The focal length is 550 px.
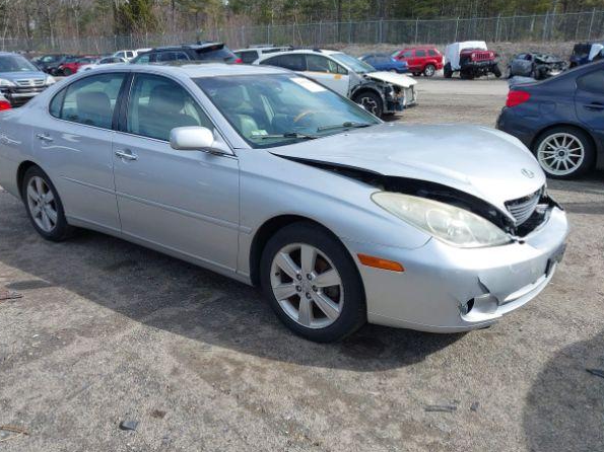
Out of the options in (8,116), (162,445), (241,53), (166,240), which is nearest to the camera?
(162,445)

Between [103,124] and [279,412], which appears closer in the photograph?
[279,412]

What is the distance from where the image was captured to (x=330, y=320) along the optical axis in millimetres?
3242

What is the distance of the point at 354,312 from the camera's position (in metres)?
3.10

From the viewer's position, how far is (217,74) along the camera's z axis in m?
4.14

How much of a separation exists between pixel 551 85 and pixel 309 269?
5.40 m

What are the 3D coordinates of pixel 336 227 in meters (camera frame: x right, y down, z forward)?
(0.19, 0.01, 3.01)

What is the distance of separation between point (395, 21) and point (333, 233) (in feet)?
159

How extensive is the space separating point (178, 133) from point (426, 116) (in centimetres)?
1170

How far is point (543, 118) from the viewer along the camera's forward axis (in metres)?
7.02

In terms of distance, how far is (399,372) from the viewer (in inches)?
121

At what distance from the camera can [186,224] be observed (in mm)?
3806

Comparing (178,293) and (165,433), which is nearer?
(165,433)

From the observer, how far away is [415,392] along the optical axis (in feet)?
9.52

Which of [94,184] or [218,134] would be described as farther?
[94,184]

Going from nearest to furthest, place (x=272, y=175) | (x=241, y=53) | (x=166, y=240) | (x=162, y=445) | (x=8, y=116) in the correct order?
1. (x=162, y=445)
2. (x=272, y=175)
3. (x=166, y=240)
4. (x=8, y=116)
5. (x=241, y=53)

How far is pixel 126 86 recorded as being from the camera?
169 inches

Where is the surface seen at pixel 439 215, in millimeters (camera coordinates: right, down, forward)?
(720, -56, 2910)

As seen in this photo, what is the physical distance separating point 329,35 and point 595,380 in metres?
50.6

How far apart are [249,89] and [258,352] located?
1939 mm

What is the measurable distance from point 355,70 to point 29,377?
37.9ft

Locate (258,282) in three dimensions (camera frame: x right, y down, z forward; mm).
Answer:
(-289, 372, 3642)

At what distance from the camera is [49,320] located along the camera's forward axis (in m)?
3.70
